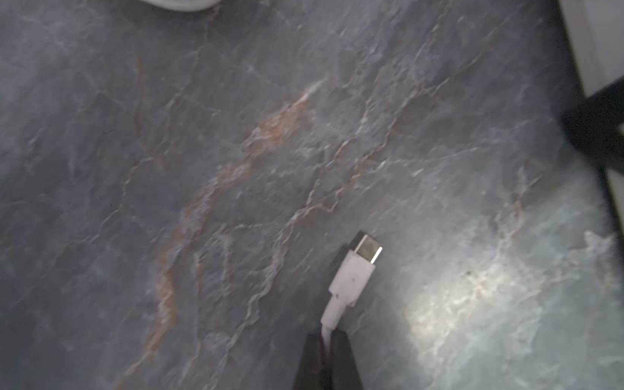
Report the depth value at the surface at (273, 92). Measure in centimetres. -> Roughly 9.9cm.
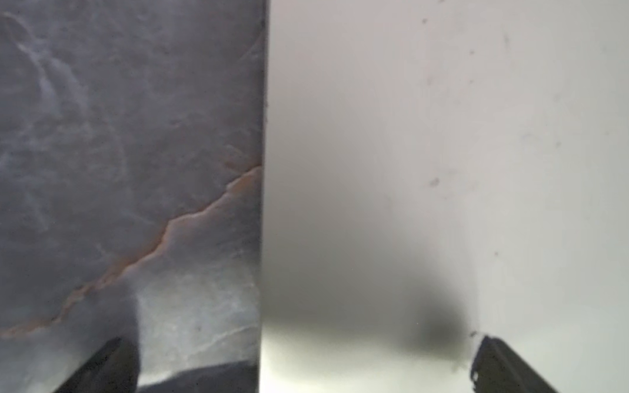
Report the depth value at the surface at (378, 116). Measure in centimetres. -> Roughly 9.1cm.
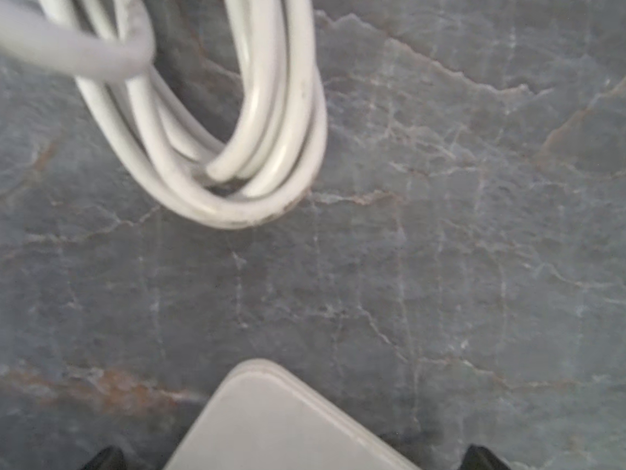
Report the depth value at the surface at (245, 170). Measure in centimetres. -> Roughly 7.7cm.
